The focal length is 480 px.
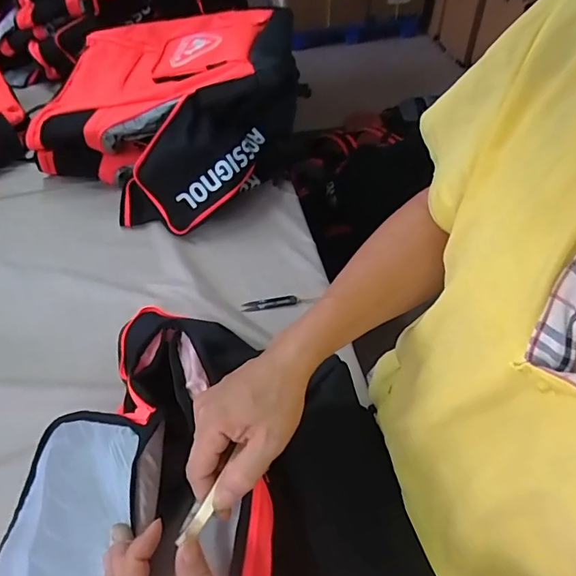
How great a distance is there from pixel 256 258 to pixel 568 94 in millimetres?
705

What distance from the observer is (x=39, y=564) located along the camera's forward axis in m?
0.42

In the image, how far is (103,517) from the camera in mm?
419

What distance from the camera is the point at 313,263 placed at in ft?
3.05

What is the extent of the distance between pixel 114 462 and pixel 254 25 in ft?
3.43

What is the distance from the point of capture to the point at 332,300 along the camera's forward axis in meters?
0.42

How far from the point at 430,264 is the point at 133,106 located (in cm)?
78.3

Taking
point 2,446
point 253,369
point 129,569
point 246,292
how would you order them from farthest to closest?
point 246,292
point 2,446
point 253,369
point 129,569

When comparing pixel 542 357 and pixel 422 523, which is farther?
pixel 422 523

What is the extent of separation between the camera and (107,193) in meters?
1.06

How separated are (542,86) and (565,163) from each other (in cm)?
6.2

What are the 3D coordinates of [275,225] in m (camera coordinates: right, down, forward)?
(-0.026, -0.132, 1.003)

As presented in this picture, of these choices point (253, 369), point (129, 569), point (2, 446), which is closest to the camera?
point (129, 569)

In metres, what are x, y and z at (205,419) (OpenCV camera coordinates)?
(-0.061, 0.098, 0.353)

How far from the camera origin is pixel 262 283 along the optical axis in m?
0.89

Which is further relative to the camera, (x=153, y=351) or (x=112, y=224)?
(x=112, y=224)

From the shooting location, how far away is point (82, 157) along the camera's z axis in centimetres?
103.4

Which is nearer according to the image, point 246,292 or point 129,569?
point 129,569

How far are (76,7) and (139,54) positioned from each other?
0.934ft

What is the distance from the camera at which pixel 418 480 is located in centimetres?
44.1

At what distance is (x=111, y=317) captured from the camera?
0.85 metres

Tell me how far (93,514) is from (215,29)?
1.06 m

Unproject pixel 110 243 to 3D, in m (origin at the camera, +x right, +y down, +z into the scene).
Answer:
(-0.362, -0.091, 0.968)
